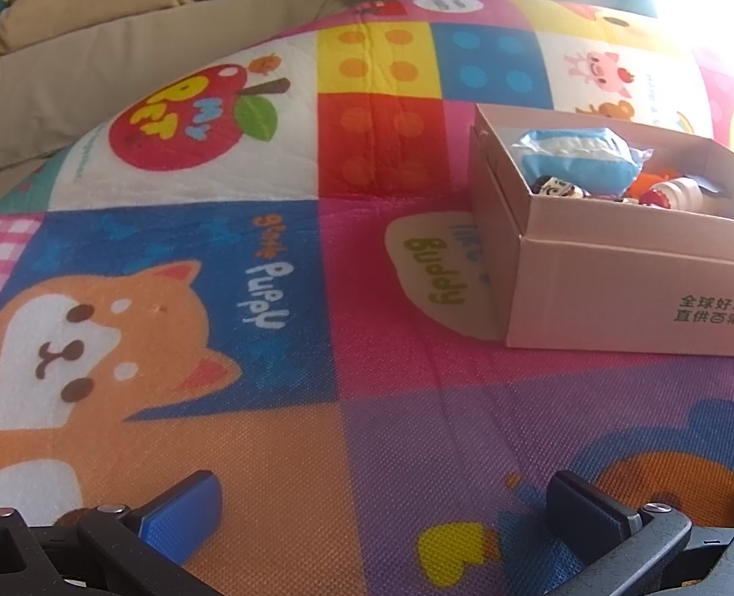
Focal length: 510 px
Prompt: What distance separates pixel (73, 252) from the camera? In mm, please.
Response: 283 millimetres.

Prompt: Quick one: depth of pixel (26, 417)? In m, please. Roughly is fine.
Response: 0.18 metres.

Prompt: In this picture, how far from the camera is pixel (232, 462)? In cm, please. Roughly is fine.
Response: 16 centimetres.

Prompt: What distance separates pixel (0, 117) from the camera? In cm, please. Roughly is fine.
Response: 88 centimetres.

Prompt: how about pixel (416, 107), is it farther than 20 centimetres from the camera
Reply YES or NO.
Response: YES.

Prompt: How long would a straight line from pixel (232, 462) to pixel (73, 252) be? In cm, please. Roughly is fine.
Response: 20 centimetres.

